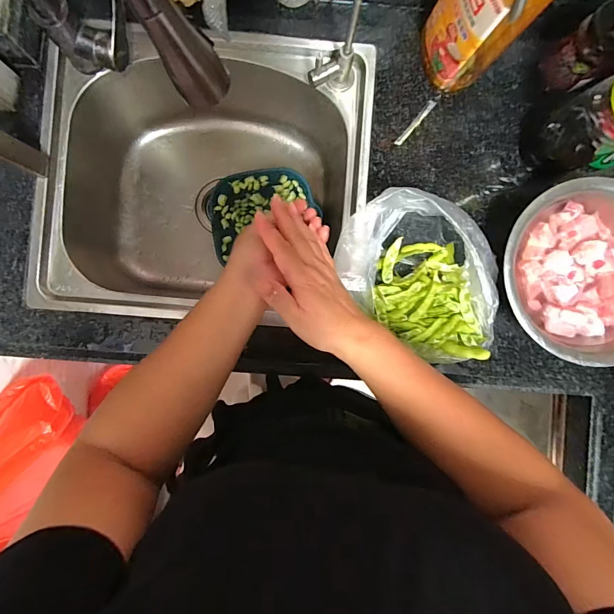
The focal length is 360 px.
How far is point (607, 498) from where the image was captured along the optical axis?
0.567m

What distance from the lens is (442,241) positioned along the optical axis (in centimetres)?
51.4

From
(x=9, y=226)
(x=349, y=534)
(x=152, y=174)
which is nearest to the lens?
(x=349, y=534)

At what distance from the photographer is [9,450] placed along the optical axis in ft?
1.796

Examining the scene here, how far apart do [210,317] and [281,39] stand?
16.51 inches

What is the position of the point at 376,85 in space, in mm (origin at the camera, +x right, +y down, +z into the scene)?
(96, -313, 497)

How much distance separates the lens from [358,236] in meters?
0.474

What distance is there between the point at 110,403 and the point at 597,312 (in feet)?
1.931

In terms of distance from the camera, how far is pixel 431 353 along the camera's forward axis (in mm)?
495

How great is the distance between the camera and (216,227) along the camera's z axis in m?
0.616

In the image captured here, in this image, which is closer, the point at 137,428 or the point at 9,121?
the point at 137,428

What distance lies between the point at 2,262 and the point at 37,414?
0.882ft

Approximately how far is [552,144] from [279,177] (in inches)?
15.36

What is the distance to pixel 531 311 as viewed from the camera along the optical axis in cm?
50.1

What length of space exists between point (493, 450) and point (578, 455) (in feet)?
1.164

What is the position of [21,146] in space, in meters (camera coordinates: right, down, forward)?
(-0.367, -0.207, 0.427)

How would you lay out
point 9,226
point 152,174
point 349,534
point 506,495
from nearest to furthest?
point 349,534
point 506,495
point 9,226
point 152,174

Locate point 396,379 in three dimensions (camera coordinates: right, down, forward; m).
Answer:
(0.080, 0.064, 0.343)

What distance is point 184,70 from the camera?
0.289 metres

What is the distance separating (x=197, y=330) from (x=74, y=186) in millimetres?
357

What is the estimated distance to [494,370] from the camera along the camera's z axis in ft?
1.754

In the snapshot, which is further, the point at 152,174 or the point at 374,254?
the point at 152,174
